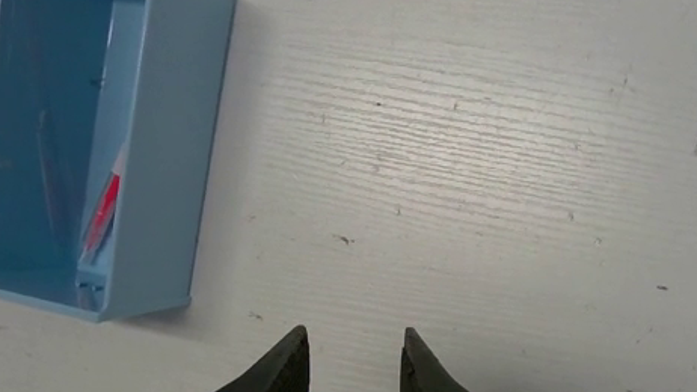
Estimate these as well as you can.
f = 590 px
Operator: Camera view: the blue bin seen at (112, 18) left or right of the gripper? Answer in a sentence.
Robot: The lateral correction needed for the blue bin seen at (112, 18) is to the left.
Operator: From the fingertips, how far forward (along the gripper axis) is the blue bin seen at (112, 18) (centimetres)? Answer in a sentence.
Robot: The remaining forward travel before the fingers are even with the blue bin seen at (112, 18) is 22.4cm.
